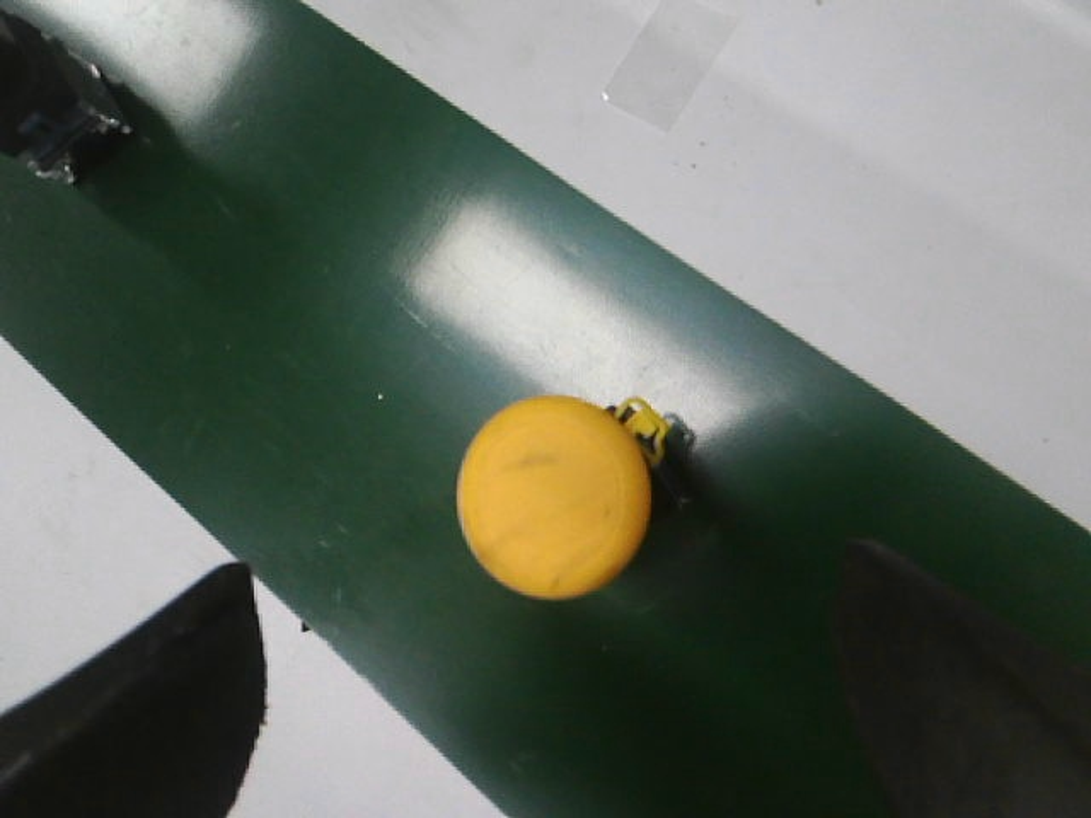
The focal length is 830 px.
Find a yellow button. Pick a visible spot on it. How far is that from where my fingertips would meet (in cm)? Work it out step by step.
Where the fingertips would meet: pixel (556, 617), depth ≈ 11.7 cm
Yellow button: pixel (554, 486), depth ≈ 15.6 cm
Forward = object depth − fingertip depth = 15.6 − 11.7 = 3.9 cm
Right of the fingertips ≈ 0.0 cm
Down from the fingertips ≈ -1.4 cm
Total distance = √(forward² + right² + down²) = √(3.9² + 0.0² + (-1.4)²) = 4.1 cm
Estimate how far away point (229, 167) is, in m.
0.266
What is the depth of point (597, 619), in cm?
22.2
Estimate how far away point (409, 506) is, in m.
0.239
